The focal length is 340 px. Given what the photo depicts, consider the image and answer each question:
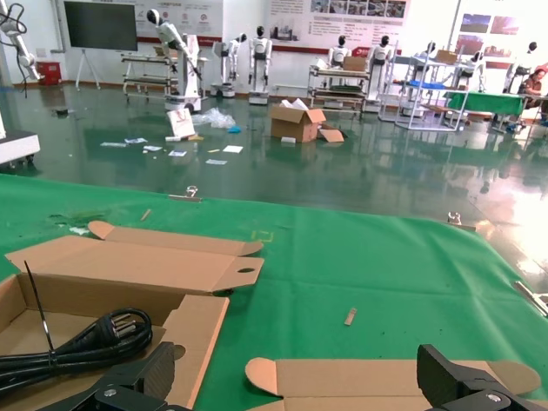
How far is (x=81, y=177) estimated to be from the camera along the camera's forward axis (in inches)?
107.25

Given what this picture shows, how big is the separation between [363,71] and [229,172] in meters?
3.382

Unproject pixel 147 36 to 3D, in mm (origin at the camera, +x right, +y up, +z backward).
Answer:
(-2168, 2909, -5812)

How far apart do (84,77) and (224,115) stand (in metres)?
2.949

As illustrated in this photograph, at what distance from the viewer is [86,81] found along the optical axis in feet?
19.753

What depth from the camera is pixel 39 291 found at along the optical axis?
15.96 inches

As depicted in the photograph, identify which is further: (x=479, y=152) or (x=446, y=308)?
(x=479, y=152)

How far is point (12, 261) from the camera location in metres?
0.420

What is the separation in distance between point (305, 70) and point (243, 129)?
2.094 metres

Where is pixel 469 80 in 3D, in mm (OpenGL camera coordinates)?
(2843, 1824, -4902)

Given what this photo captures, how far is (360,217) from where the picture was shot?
28.73 inches

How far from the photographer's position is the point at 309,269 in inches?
21.28

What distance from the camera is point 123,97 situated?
5627 millimetres

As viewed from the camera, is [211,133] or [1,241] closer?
[1,241]

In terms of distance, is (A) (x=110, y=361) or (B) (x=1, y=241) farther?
(B) (x=1, y=241)

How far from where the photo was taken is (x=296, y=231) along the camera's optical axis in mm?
658

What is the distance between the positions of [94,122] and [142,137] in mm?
907

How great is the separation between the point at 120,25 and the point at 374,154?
473.4cm

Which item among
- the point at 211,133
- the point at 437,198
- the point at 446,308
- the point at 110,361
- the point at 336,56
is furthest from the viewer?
the point at 336,56

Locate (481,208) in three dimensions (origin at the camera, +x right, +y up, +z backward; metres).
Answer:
(1.690, -0.021, -2.744)

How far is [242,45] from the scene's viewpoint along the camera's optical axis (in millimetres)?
5799

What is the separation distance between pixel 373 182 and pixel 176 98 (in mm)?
3342

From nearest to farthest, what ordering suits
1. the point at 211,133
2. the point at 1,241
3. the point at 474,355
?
1. the point at 474,355
2. the point at 1,241
3. the point at 211,133
